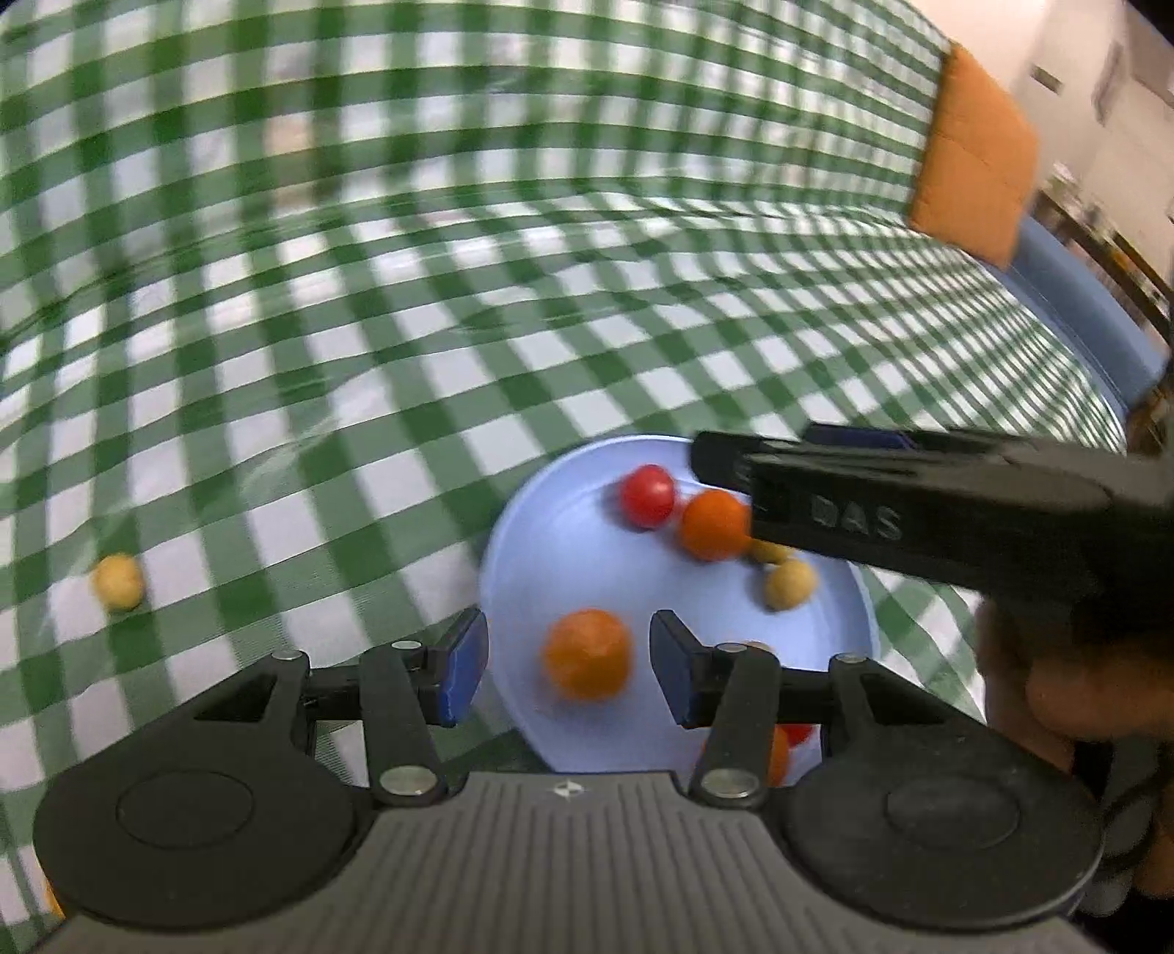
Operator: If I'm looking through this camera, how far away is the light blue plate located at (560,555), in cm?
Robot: Approximately 25.6 centimeters.
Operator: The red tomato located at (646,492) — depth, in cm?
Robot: Approximately 26.4 centimeters.
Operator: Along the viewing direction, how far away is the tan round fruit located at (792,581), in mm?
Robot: Approximately 257 millimeters.
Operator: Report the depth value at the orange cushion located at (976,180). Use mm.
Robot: Approximately 741 millimeters.
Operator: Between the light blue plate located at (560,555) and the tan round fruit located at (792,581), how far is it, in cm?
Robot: Approximately 11.8 centimeters.
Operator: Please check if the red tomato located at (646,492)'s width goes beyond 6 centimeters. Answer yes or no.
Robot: No.
